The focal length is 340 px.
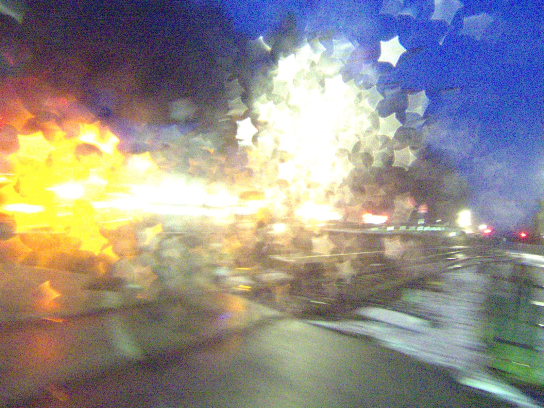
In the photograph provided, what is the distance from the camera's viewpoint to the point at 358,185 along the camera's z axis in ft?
231

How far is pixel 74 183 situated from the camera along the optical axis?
6541 mm

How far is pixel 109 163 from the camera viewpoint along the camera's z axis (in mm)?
28640

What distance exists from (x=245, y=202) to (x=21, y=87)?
22884mm

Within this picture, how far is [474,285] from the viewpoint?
11030 mm

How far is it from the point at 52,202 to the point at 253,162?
35.2 metres

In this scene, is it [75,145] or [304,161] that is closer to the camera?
[304,161]

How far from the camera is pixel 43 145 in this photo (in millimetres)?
24554

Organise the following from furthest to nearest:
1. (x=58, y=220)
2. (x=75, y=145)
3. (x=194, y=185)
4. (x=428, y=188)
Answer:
(x=194, y=185), (x=428, y=188), (x=75, y=145), (x=58, y=220)

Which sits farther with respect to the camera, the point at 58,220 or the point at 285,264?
the point at 285,264

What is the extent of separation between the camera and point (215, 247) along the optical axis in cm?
807

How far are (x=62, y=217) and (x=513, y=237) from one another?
728 cm

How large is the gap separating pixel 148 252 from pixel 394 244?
20137 millimetres

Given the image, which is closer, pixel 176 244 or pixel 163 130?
pixel 176 244

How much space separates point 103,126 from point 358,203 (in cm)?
4259

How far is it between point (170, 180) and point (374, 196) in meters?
47.9

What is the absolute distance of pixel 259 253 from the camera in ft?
30.2

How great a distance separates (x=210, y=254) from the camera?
7.54 metres

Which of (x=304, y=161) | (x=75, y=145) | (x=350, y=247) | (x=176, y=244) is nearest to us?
(x=176, y=244)

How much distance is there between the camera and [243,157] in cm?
3980

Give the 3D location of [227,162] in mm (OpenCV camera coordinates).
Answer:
(-4443, -4020, 34221)

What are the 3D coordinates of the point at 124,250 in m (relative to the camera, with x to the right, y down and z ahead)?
(-3.13, 0.96, 7.15)

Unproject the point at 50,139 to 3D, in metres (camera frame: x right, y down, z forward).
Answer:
(-16.24, -4.55, 24.90)
